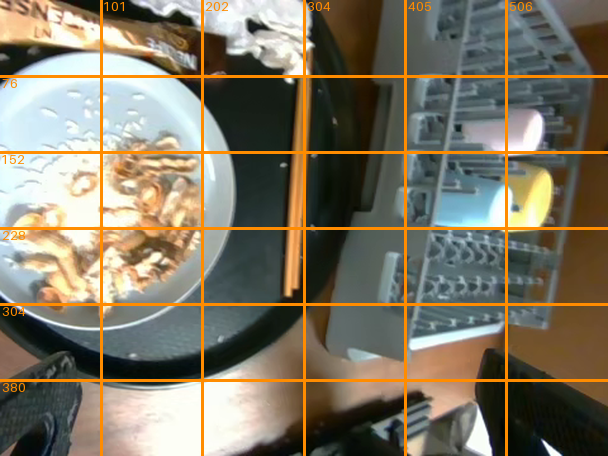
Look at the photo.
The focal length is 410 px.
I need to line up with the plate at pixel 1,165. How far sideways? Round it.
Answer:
Estimate: 17 centimeters to the left.
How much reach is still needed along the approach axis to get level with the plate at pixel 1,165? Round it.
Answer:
Roughly 16 centimeters.
